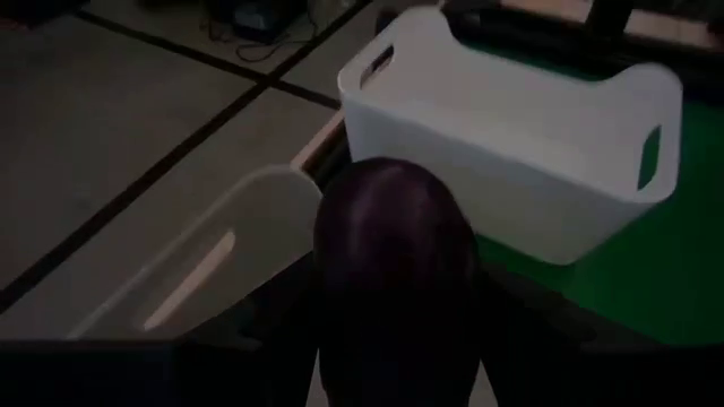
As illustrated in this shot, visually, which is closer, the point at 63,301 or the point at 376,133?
the point at 376,133

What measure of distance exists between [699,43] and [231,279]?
20.83 inches

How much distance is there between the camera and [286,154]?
1495mm

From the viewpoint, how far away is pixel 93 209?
1.31 meters

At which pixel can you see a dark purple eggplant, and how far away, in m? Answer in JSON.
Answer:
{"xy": [390, 260], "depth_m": 0.079}

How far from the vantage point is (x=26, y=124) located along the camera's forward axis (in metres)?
1.59

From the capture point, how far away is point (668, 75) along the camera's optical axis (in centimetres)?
23.6

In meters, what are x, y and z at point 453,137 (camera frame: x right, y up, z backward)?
(0.049, 0.039, -0.204)

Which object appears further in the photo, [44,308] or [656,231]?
[44,308]

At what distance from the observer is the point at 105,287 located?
3.714 feet

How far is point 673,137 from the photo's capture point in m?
0.20

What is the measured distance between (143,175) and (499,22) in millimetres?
1423

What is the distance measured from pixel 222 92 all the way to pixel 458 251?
1.88 meters

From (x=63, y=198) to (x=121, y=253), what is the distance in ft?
1.27

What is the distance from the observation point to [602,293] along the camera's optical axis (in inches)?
9.08

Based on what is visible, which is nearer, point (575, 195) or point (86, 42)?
point (575, 195)

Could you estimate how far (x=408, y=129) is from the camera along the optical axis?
0.22m

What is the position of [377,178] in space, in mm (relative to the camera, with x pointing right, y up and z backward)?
(3, 7, -85)
